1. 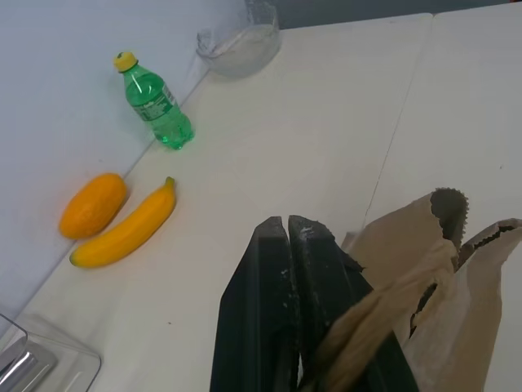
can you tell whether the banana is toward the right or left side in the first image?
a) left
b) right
a
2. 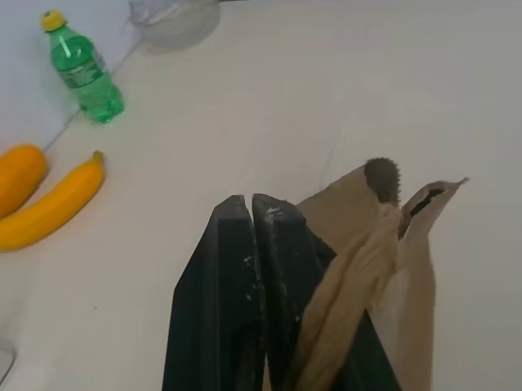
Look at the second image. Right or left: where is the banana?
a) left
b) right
a
